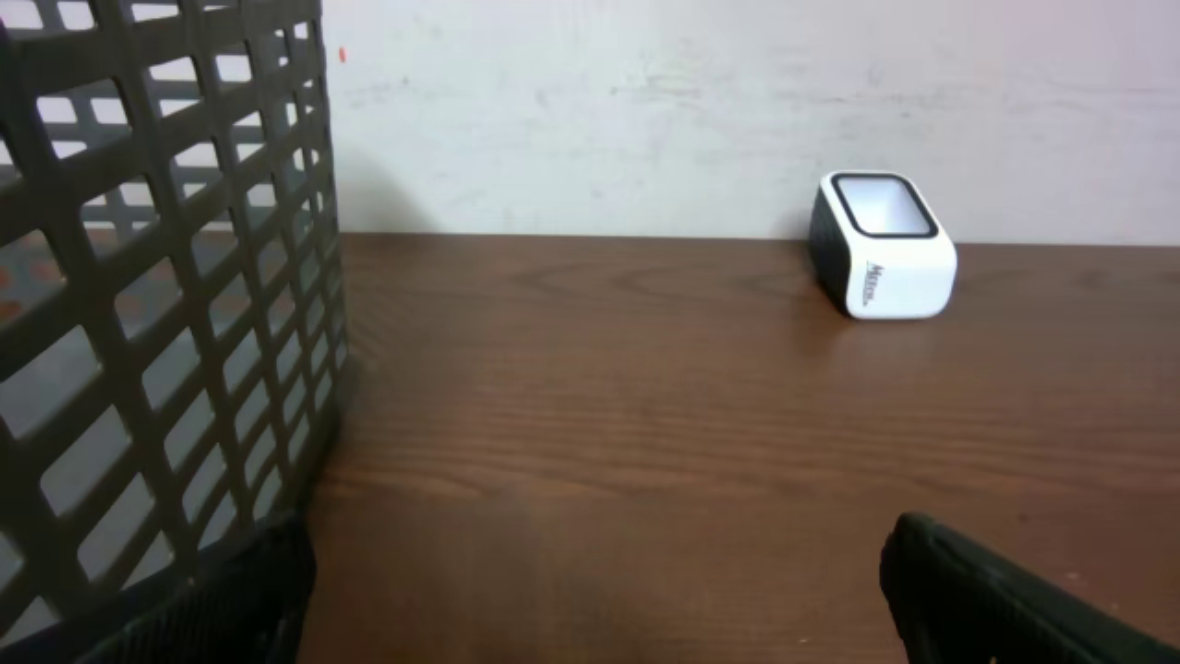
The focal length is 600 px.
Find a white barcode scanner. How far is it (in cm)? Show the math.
Pixel: (878, 242)
Endpoints: (810, 245), (952, 245)
Span in pixels = 952 - 810 = 142 px
True span ~ 11.5 cm
Depth = focal length * true span / span in pixels = 600 * 11.5 / 142 = 48.6 cm
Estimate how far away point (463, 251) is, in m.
0.579
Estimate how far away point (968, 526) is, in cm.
31.0
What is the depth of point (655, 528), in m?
0.307
